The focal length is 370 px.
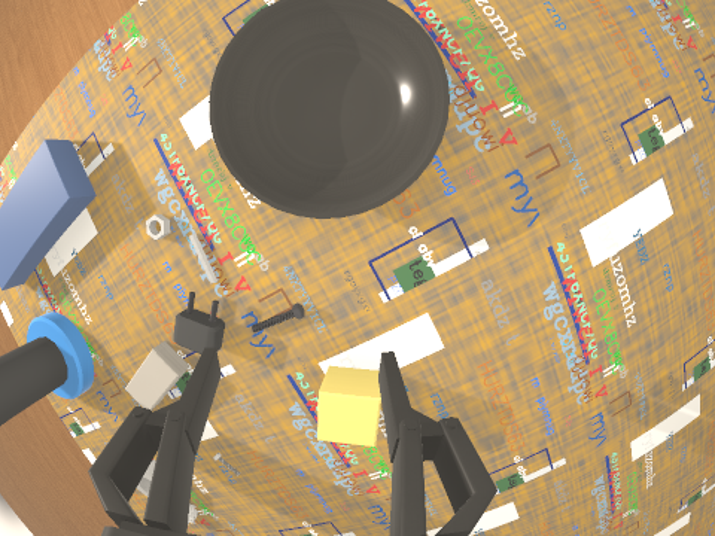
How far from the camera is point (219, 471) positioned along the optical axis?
0.291 meters

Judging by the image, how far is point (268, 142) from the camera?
218mm

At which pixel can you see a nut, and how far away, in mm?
(152,227), 243 mm

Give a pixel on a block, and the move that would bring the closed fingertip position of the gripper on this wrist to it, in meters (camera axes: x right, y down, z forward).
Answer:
[349,407], offset (0.022, 0.041, 0.056)

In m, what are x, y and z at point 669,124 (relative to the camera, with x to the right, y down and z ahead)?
(0.229, -0.101, 0.192)

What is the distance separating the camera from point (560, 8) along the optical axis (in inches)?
7.33

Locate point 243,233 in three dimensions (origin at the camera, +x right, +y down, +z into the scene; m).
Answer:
(-0.076, -0.024, 0.241)

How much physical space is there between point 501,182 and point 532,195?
23mm

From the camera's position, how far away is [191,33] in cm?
21.4

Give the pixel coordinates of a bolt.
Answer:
(280, 317)

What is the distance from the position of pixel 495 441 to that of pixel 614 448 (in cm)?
12.1

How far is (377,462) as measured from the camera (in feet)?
0.881

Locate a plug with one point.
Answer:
[198, 328]

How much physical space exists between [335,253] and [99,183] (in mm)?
202

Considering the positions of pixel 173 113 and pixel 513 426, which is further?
pixel 513 426

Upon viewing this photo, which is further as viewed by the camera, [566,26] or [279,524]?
[279,524]

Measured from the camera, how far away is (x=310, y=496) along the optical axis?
0.285m

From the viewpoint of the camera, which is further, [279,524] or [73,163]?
[279,524]

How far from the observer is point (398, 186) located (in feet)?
0.634

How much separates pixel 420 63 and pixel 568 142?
0.351 ft

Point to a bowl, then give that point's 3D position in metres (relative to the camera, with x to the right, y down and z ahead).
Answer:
(328, 104), at (-0.016, -0.100, 0.214)

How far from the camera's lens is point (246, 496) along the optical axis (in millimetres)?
294
